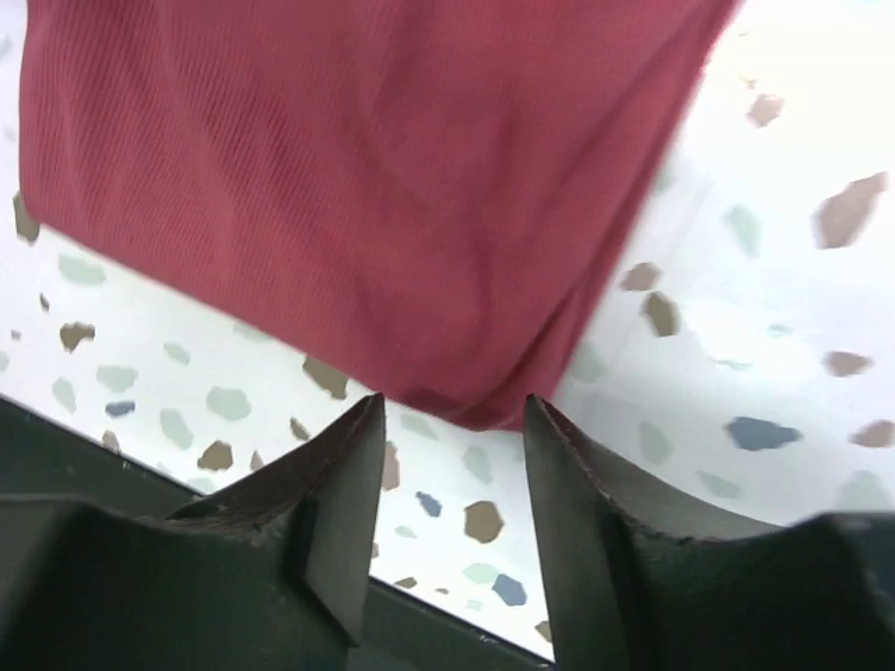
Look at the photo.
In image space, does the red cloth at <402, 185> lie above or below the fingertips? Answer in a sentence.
In the image, the red cloth at <402, 185> is above the fingertips.
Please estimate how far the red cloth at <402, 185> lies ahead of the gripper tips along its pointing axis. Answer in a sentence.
The forward distance from the fingertips along the gripper's axis to the red cloth at <402, 185> is 4 centimeters.
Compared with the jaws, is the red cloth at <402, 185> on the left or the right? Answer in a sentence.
To bring the tool in line with the red cloth at <402, 185>, nudge it left.
